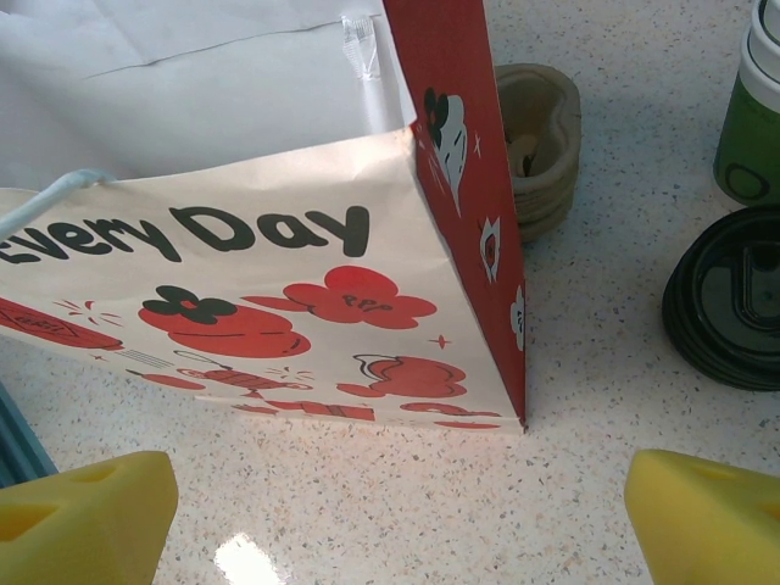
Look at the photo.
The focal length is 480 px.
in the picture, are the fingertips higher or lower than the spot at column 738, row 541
higher
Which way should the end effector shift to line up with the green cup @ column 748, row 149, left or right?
right
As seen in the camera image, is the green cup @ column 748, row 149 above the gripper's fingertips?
yes
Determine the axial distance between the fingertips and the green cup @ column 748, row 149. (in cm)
21.0
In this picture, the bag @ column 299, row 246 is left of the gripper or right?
left
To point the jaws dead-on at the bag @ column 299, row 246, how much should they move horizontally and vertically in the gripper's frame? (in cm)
2.1 left / 3.7 up
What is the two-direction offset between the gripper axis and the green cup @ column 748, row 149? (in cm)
20.0 right / 2.9 up
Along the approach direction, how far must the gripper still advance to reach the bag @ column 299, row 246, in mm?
29
